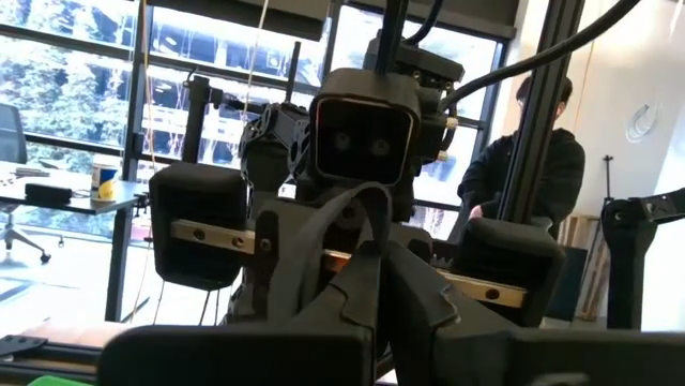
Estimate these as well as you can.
Pixel (x=473, y=34) is less than 180 cm from camera, true? Reply YES or NO.
=> NO.
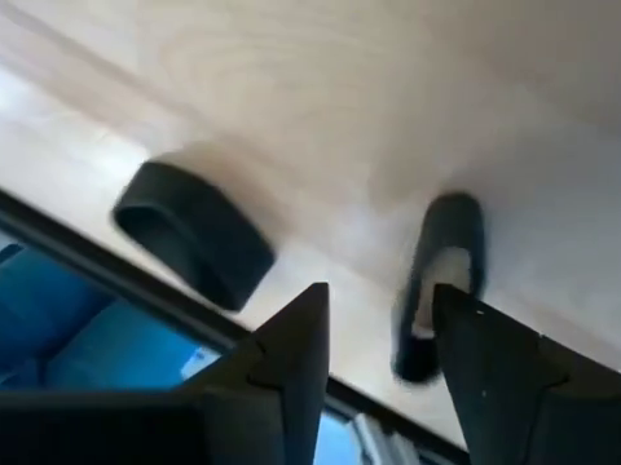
Pixel (x=197, y=63) is less than 4.4 cm from camera, true? Reply YES or NO.
=> NO.
